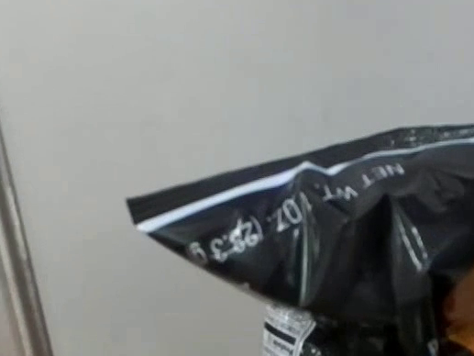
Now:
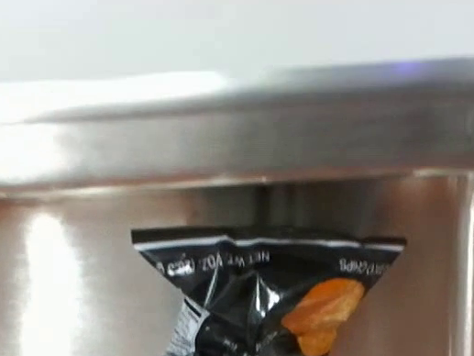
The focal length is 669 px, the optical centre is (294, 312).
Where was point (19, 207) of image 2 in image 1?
out of view
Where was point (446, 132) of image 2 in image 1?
out of view
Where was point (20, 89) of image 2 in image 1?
out of view
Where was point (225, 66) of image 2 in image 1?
out of view
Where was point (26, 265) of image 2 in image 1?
out of view
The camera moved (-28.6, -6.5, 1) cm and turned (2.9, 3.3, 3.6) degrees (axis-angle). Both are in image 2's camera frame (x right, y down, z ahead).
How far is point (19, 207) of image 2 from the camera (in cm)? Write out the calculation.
Match in image 1: out of view, so can't triangulate
Depth by eye ≈ 35.3 cm
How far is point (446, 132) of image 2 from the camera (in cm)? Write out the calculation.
Match in image 1: out of view, so can't triangulate
Depth by eye ≈ 21.6 cm
